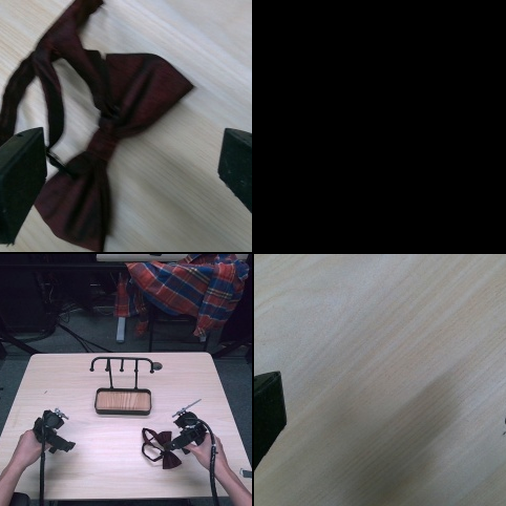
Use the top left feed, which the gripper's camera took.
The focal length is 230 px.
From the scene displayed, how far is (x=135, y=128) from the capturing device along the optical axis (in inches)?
5.45

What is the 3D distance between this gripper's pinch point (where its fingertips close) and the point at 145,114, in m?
0.03

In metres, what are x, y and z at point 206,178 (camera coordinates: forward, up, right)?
(0.137, -0.031, 0.047)

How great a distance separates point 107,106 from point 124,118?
1.5cm

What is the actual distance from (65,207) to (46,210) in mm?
14

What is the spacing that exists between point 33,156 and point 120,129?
66 millimetres

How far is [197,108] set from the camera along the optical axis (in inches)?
5.54

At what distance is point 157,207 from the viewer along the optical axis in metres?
0.14

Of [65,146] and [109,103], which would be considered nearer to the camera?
[109,103]

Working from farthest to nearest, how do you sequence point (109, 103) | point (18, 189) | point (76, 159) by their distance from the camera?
point (76, 159) → point (109, 103) → point (18, 189)

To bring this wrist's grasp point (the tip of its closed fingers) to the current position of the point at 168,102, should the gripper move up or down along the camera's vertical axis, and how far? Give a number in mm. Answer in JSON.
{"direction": "up", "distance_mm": 20}

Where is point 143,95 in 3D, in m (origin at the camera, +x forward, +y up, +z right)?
(0.136, 0.018, 0.010)

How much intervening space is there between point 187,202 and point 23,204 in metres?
0.10

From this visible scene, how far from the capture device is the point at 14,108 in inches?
6.20

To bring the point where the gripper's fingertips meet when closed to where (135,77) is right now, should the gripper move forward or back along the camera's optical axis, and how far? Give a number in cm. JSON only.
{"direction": "forward", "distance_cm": 2.5}

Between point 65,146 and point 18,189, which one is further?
point 65,146

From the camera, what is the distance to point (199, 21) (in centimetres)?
14.4

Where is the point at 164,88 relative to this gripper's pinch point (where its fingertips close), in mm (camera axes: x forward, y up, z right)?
(22, 28, 20)

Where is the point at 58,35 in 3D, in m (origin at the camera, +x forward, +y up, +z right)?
(0.138, 0.056, -0.042)

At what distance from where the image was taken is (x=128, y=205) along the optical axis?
0.14 m

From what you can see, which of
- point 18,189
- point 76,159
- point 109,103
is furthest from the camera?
point 76,159

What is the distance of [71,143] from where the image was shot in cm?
15.1

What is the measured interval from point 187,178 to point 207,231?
0.105 ft

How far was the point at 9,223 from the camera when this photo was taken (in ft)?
0.21

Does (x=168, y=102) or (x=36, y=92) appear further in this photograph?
(x=36, y=92)

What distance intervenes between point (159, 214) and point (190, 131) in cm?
5.4

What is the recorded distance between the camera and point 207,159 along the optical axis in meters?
0.14
